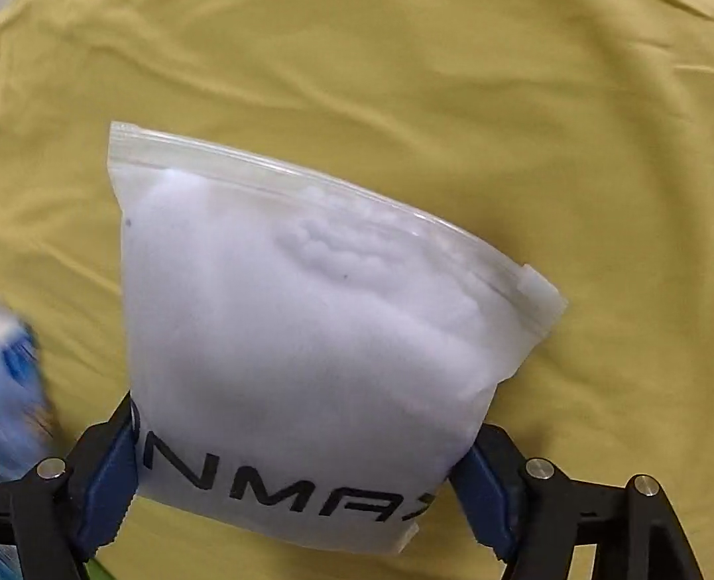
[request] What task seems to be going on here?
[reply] Picking up or moving a bag.
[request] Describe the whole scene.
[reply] A black gripper with blue pads holds a white zip-top bag with dark lettering on it, and the bag looks full of something soft and white. Below it is a wrinkled yellow cloth. Part of a blurry blue and white item shows at the left edge.
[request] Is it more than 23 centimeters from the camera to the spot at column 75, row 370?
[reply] No.
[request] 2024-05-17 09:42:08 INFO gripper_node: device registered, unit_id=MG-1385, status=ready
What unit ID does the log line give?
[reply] The unit ID in the log line is MG-1385.
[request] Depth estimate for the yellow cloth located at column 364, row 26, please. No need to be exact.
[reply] The yellow cloth located at column 364, row 26 sits about 11 centimeters away.
